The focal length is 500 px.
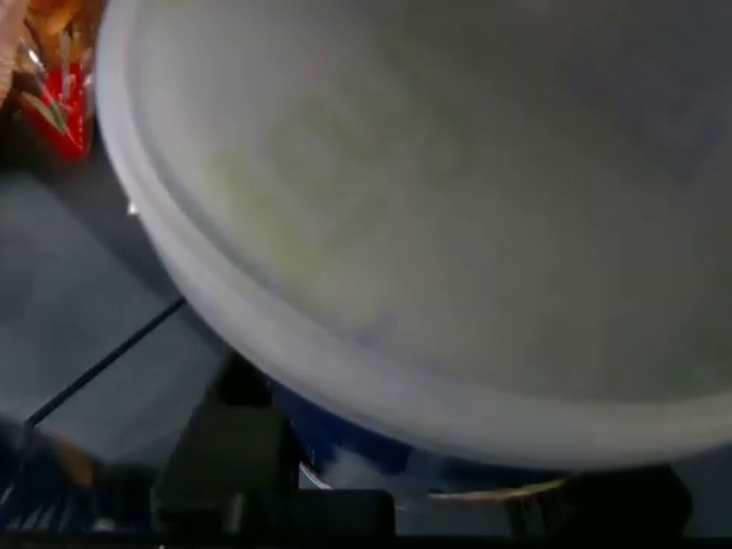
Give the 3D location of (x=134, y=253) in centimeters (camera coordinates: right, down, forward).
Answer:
(-15.4, -1.3, 32.9)

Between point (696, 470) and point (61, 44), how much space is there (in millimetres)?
459

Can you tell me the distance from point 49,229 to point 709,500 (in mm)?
426

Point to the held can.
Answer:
[473,214]

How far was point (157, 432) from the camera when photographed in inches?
10.41

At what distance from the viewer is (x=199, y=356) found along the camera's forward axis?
0.952 ft

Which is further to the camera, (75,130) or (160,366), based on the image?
(75,130)

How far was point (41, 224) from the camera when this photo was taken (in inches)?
13.38

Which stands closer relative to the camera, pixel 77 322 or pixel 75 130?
pixel 77 322

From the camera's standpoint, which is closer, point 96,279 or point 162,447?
point 162,447

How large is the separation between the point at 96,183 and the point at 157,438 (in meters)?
0.203

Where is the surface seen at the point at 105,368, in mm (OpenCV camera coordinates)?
(-150, 54, 284)

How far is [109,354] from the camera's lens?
28.9cm

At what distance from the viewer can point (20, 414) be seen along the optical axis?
10.53 inches

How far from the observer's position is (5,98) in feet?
1.065

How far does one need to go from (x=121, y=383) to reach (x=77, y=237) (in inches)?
4.69

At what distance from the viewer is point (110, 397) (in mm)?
274

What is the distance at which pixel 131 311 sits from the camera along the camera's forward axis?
305 mm
